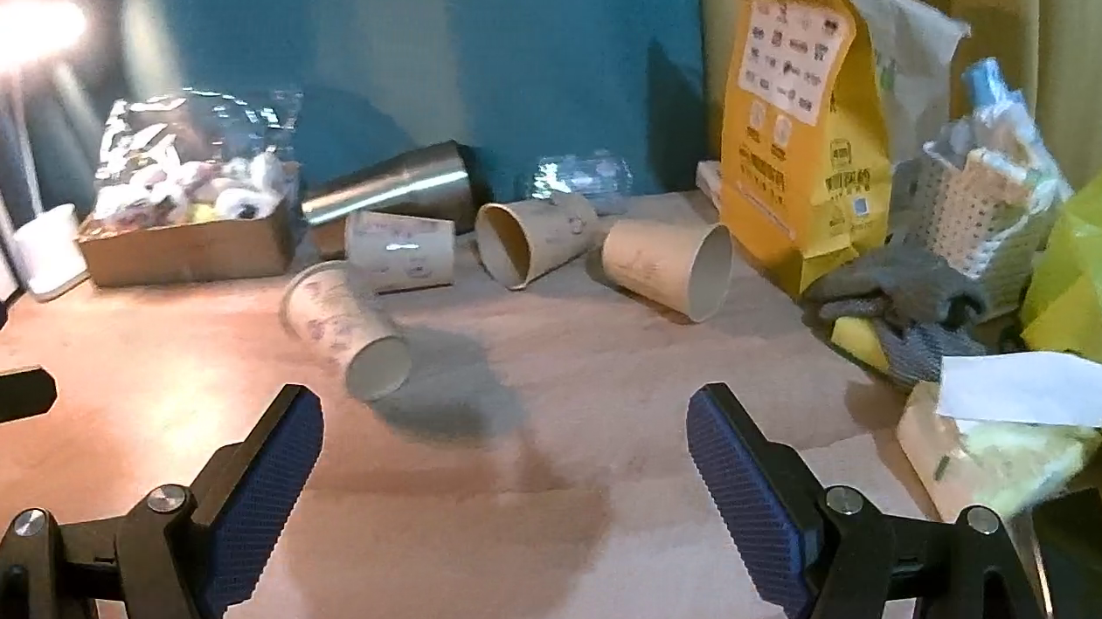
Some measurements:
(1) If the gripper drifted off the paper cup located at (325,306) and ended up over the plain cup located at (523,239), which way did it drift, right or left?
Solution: right
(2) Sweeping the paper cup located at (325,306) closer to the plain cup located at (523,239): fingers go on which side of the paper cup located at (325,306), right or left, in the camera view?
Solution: left
